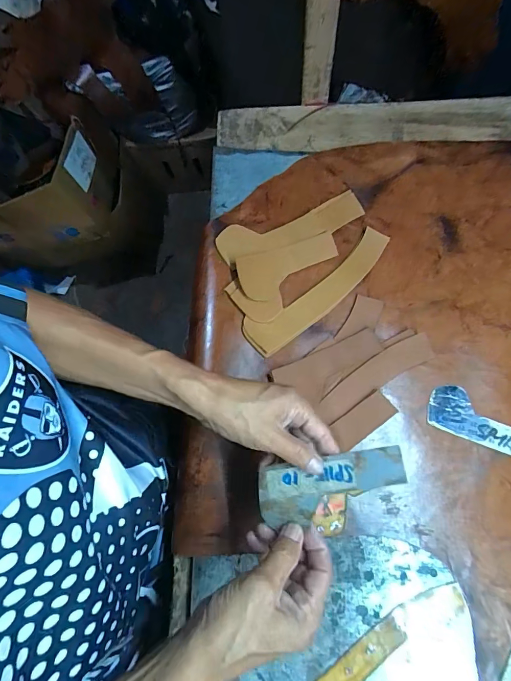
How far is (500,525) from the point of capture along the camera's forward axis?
0.399 m

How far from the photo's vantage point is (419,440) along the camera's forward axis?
1.384 ft

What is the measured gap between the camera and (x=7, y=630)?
0.208m

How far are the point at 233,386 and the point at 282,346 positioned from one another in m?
0.142

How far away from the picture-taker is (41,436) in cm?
21.6

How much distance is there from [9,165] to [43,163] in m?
0.095

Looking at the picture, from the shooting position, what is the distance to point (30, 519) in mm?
201

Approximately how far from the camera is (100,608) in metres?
0.261

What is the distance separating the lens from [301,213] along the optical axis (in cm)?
49.3

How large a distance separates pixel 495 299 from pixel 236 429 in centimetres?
35.9

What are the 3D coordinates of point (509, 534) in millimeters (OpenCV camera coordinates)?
(268, 205, 396)

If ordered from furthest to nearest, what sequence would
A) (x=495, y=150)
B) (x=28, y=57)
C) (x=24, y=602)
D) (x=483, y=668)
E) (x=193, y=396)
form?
(x=28, y=57), (x=495, y=150), (x=483, y=668), (x=193, y=396), (x=24, y=602)

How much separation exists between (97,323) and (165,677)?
273mm

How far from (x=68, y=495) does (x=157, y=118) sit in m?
1.309

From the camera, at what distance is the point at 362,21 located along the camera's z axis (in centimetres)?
107.9

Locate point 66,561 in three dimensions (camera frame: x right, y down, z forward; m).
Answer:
(-0.113, 0.133, 0.225)

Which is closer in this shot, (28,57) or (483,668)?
(483,668)

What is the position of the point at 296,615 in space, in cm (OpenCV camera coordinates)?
(3.0, 20.6, 28.0)

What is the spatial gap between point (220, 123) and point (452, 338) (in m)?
0.438

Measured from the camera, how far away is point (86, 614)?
0.819 ft

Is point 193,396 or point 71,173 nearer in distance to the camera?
point 193,396

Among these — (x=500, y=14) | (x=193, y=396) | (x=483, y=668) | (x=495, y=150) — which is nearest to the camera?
(x=193, y=396)

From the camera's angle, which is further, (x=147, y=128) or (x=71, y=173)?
(x=147, y=128)
